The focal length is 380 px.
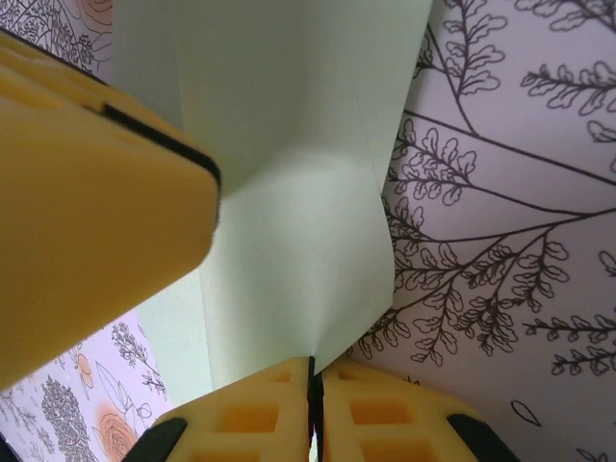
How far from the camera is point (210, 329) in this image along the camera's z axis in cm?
10.9

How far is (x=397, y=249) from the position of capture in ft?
0.249

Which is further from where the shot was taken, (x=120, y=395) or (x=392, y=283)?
(x=120, y=395)

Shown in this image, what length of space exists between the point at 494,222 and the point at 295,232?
40 millimetres

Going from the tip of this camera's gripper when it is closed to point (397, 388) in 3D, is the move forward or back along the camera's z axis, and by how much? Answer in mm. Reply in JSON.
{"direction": "back", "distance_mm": 21}

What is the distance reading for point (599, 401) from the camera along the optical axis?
2.43 inches

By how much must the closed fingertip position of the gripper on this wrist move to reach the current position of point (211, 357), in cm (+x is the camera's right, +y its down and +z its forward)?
(-3.1, 0.3, 2.0)

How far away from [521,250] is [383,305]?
2.9 cm

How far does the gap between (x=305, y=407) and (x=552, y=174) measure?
0.057 meters

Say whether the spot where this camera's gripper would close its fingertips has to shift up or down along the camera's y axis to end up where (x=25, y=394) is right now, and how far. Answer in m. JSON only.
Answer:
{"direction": "down", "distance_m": 0.069}

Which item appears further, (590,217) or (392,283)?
(392,283)

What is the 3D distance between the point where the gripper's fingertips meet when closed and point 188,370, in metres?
0.052

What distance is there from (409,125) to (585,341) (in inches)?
1.85

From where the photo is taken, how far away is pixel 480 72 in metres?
0.061

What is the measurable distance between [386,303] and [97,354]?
0.144 meters

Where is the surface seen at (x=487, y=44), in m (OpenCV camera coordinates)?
(0.028, -0.030, 0.060)

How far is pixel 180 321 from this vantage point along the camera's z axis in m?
0.119

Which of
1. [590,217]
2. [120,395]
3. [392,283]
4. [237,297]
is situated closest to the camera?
[590,217]

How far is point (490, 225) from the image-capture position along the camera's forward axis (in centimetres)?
6.5

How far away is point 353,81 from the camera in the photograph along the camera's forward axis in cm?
7.0

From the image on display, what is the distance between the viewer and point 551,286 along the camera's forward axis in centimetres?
6.2

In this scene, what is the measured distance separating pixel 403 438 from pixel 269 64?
0.074 m

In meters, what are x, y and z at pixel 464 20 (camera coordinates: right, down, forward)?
(0.025, -0.034, 0.061)

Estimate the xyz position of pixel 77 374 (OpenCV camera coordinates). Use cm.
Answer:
(-11.5, 7.1, 18.2)

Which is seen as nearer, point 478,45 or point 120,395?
point 478,45

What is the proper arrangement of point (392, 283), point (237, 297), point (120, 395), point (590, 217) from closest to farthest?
point (590, 217) < point (392, 283) < point (237, 297) < point (120, 395)

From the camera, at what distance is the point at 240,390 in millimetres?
73
